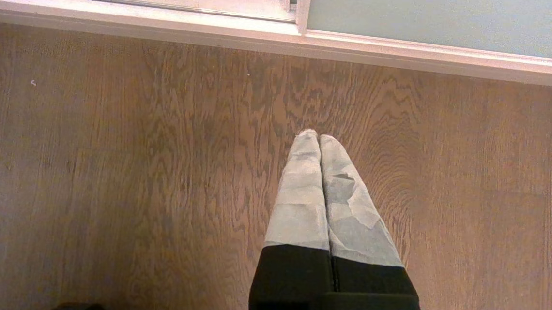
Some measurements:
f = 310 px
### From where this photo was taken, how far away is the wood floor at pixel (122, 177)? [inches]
I'd say 24.4 in.

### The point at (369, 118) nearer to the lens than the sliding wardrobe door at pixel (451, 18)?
nope

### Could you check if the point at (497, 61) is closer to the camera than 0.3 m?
nope

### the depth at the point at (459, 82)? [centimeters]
I'd say 62.7 cm.

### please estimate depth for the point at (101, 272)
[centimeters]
Looks like 61.1 cm.

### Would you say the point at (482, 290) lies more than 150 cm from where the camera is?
nope

